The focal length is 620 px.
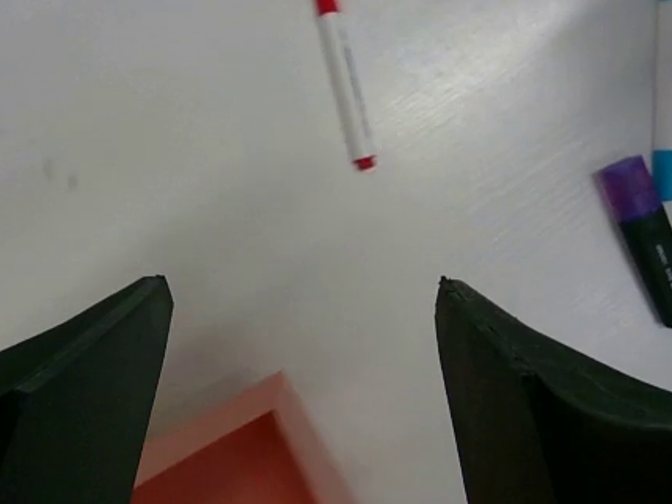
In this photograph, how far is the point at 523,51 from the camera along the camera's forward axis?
13.98 inches

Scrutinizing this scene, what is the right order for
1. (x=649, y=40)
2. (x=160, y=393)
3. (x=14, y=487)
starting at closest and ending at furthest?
1. (x=14, y=487)
2. (x=649, y=40)
3. (x=160, y=393)

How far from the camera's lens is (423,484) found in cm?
39.9

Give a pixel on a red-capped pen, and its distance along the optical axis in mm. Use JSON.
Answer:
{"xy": [339, 65], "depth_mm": 357}

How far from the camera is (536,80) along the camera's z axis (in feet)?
1.174

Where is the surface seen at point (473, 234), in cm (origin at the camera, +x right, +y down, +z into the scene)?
(8.3, -1.1, 37.3)

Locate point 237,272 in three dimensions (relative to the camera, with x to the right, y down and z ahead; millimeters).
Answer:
(-60, 12, 379)

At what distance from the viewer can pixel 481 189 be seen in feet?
1.209

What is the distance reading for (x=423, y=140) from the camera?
0.364 m

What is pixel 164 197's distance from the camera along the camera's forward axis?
372 mm

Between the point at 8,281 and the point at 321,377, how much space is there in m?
0.205

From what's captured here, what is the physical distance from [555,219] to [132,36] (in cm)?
27.5

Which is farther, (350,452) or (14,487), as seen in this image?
(350,452)

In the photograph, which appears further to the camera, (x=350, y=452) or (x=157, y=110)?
(x=350, y=452)

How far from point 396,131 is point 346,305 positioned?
0.110m

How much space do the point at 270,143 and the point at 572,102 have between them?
0.591ft

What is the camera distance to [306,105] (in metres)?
0.362

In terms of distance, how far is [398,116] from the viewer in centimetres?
36.2
